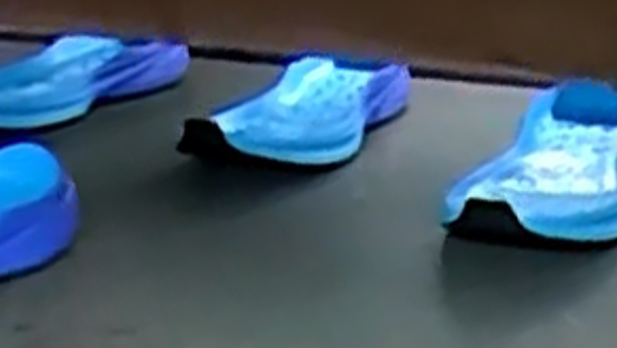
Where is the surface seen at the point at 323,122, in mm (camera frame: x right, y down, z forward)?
(10, -36, 993)

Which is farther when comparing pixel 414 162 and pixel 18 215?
pixel 414 162

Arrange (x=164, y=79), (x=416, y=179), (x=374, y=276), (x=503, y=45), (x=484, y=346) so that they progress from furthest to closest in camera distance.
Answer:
(x=164, y=79), (x=416, y=179), (x=374, y=276), (x=484, y=346), (x=503, y=45)

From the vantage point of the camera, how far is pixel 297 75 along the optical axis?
107.3 centimetres

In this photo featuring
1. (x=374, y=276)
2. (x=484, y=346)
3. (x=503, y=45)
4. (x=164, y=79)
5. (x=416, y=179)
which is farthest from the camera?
(x=164, y=79)

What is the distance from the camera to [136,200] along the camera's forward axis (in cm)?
91.5

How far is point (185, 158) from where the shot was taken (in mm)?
957

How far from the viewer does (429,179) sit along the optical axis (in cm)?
93.9

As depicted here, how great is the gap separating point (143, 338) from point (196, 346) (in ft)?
0.10

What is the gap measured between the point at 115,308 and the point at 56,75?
0.40m

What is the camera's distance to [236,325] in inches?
28.47

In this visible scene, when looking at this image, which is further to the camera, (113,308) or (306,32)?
(113,308)

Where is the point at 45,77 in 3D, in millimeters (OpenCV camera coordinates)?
(-201, -74, 1099)

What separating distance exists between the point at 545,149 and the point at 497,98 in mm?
175

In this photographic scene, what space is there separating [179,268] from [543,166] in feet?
0.82

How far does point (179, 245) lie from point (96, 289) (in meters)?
0.07

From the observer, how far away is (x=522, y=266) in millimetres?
793

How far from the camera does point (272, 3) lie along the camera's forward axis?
262 mm

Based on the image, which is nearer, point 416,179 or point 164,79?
point 416,179

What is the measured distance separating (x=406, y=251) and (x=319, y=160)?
0.16 metres

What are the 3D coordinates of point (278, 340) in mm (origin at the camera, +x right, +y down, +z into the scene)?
(-14, 81, 703)

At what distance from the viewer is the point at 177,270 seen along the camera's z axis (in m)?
0.79

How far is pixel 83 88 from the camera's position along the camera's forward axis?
1114mm
